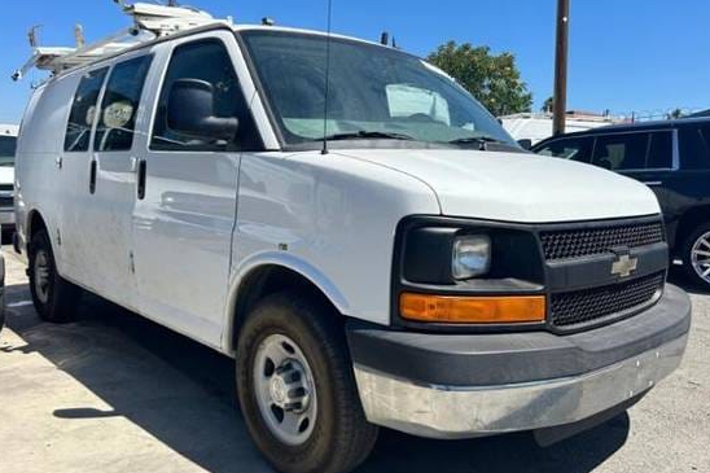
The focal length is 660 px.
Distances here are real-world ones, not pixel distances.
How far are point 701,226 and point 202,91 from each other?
6.01 metres

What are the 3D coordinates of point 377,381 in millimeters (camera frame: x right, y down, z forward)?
(83, 527, 2408)

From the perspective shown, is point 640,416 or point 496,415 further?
point 640,416

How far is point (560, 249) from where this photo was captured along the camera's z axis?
2539mm

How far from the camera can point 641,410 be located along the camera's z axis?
3857mm

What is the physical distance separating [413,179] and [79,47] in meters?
5.23

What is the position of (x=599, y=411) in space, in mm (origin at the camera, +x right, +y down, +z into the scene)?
(957, 685, 2590)

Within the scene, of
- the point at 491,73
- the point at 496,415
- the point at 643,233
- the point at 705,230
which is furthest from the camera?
the point at 491,73

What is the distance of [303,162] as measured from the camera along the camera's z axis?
277 centimetres

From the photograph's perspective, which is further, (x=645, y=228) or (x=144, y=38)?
(x=144, y=38)

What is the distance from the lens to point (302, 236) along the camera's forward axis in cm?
272

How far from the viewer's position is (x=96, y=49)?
228 inches

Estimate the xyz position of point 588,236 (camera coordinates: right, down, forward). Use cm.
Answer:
(94, 0, 266)

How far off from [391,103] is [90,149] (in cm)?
233

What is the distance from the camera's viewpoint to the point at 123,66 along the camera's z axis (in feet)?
14.7

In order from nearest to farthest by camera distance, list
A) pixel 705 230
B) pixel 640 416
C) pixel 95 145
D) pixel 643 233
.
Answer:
pixel 643 233, pixel 640 416, pixel 95 145, pixel 705 230

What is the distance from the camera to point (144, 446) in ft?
10.9

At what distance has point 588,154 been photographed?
8.13 metres

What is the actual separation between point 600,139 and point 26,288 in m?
6.92

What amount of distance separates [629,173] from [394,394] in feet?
20.5

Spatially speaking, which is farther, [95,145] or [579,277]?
[95,145]

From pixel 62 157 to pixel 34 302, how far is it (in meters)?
1.56

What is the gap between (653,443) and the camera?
3399mm
